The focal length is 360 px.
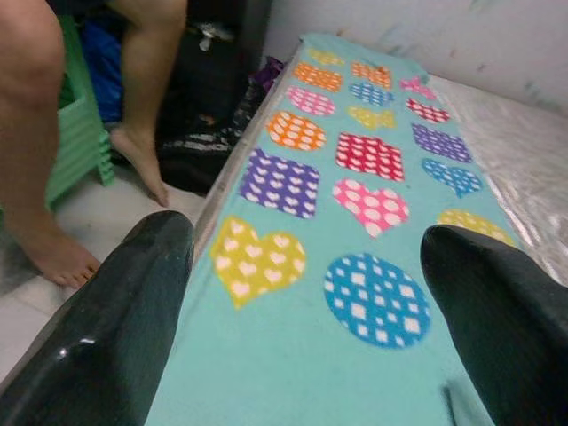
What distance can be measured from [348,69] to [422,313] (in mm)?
828

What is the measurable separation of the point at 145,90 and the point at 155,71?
5.9 cm

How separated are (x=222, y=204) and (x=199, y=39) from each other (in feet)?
2.530

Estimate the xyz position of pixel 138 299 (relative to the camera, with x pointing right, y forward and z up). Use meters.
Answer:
(-0.026, 0.063, -0.016)

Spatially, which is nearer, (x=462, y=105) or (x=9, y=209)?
(x=9, y=209)

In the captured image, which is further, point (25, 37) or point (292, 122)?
point (292, 122)

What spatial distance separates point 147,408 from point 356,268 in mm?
408

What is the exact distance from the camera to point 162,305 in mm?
76

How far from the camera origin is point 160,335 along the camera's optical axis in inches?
2.97

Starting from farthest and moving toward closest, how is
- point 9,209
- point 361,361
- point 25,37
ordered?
point 9,209 → point 25,37 → point 361,361

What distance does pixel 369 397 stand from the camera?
1.101ft

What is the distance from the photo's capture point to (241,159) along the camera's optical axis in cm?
58.5

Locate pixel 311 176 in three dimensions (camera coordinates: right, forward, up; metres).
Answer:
(0.040, 0.598, 0.059)

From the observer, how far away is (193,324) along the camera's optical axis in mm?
348

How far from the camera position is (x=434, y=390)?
355 millimetres

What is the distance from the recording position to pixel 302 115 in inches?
29.78

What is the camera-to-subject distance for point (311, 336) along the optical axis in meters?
0.370

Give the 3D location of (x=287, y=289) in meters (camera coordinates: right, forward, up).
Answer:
(0.000, 0.409, -0.089)

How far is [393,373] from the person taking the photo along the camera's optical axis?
1.181 ft

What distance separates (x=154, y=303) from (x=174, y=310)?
16 mm

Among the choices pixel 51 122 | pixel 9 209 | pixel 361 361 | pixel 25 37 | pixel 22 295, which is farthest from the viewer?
pixel 22 295

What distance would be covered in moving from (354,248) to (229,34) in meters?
0.838

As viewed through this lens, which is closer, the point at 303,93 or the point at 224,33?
the point at 303,93
